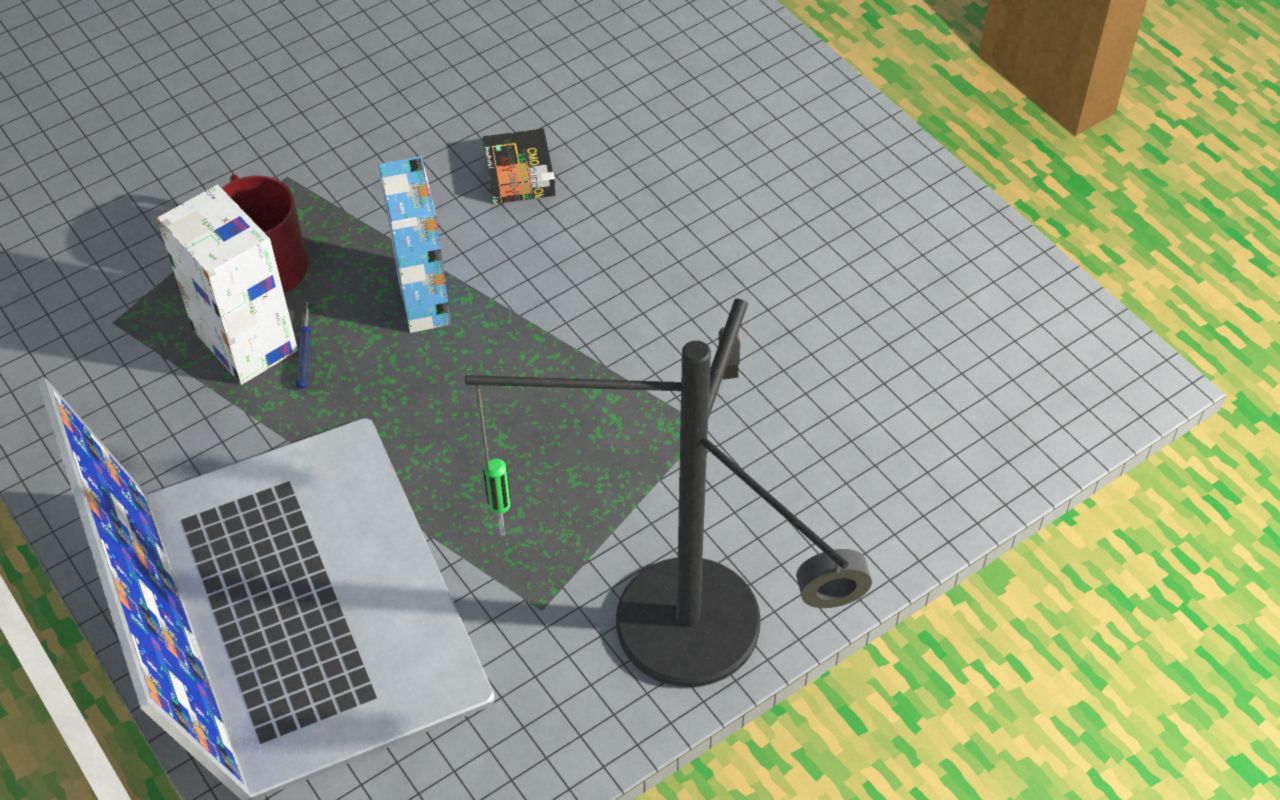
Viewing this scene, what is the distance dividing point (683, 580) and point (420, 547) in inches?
11.00

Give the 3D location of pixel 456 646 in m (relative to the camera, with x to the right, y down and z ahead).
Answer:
(-0.171, 0.229, 1.686)

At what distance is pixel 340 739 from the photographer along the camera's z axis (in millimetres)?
1630

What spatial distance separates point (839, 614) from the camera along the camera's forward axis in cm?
171.8

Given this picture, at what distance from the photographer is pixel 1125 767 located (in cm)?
263.1

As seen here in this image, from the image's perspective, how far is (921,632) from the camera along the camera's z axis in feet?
9.079

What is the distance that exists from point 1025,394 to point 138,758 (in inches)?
57.93

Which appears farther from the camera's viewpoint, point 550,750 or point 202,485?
point 202,485

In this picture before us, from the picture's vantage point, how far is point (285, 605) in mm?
1712

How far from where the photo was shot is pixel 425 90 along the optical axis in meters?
2.149

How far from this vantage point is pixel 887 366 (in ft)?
6.221

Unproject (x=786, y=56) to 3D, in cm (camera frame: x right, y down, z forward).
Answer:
(17.6, -41.4, 218.0)

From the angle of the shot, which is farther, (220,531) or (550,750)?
(220,531)

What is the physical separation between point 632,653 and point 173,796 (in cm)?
119.6

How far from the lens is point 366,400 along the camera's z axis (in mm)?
1873

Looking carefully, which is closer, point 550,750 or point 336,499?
point 550,750

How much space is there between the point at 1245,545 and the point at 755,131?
1.239m
